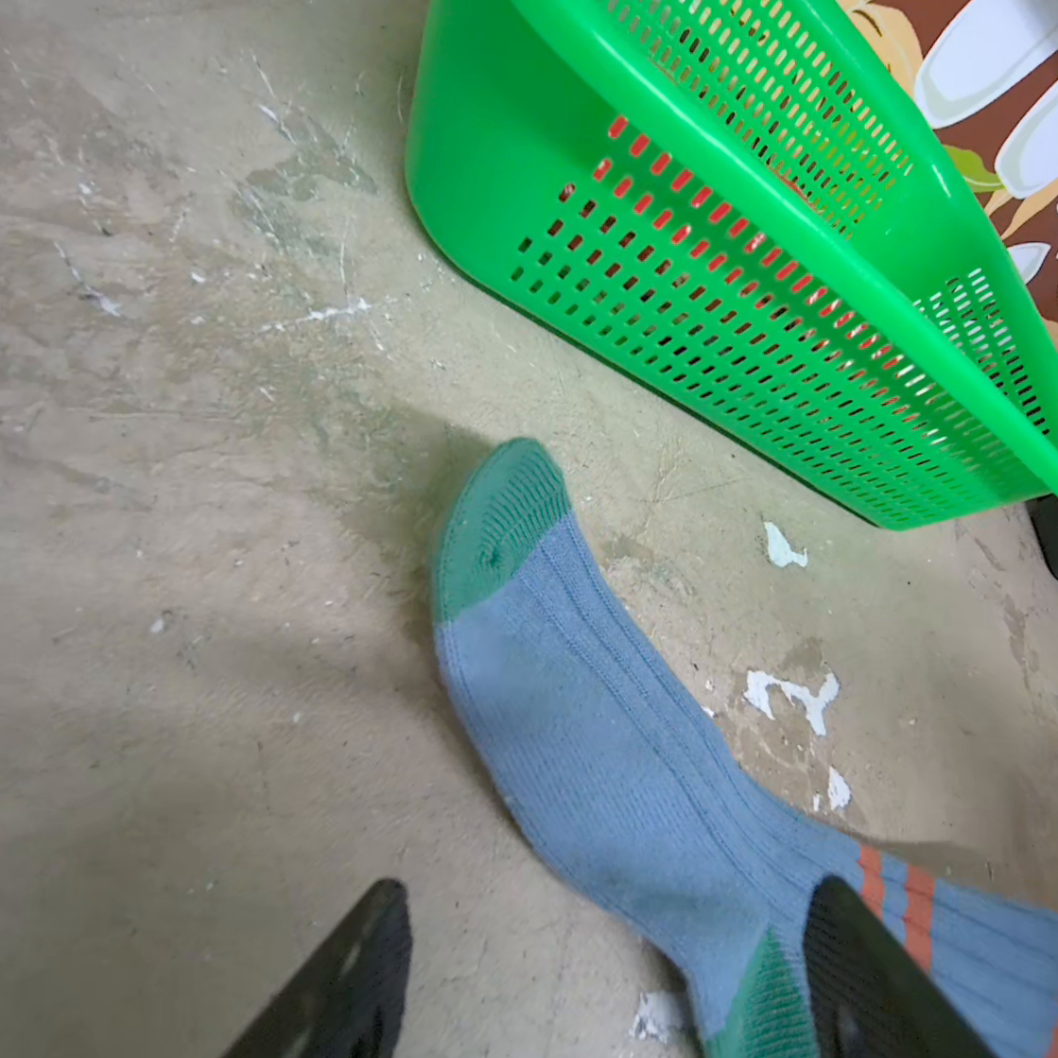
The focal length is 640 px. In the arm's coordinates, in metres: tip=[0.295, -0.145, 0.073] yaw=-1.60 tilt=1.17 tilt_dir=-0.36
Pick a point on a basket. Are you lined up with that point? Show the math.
Basket: at (817, 266)
Spot straight below the gripper: (439, 945)
Error right in the image ≈ 0.041 m
Error up in the image ≈ 0.147 m
Image right, in the arm's axes = (cos(yaw), sin(yaw)) = (cos(-1.60), sin(-1.60)) = (-0.029, -1.000)
Image up, in the arm's axes = (-sin(yaw), cos(yaw)) = (1.000, -0.029)
Move = error right × image right + error up × image up = 0.041 × (-0.029, -1.000) + 0.147 × (1.000, -0.029) = (0.146, -0.045) m
Target = tip + move = (0.295, -0.145) + (0.146, -0.045) = (0.441, -0.190) m
Distance to move = √(0.146² + (-0.045)²) = 0.153 m
Lined up (within 0.02 m)? 0.153 ≥ 0.02, so no
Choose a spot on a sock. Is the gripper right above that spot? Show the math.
Sock: at (634, 801)
Spot straight below the gripper: (439, 945)
Error right in the image ≈ 0.048 m
Error up in the image ≈ 0.034 m
Image right, in the arm's axes = (cos(yaw), sin(yaw)) = (cos(-1.60), sin(-1.60)) = (-0.029, -1.000)
Image up, in the arm's axes = (-sin(yaw), cos(yaw)) = (1.000, -0.029)
Move = error right × image right + error up × image up = 0.048 × (-0.029, -1.000) + 0.034 × (1.000, -0.029) = (0.033, -0.049) m
Target = tip + move = (0.295, -0.145) + (0.033, -0.049) = (0.328, -0.194) m
Distance to move = √(0.033² + (-0.049)²) = 0.059 m
Lined up (within 0.02 m)? 0.059 ≥ 0.02, so no
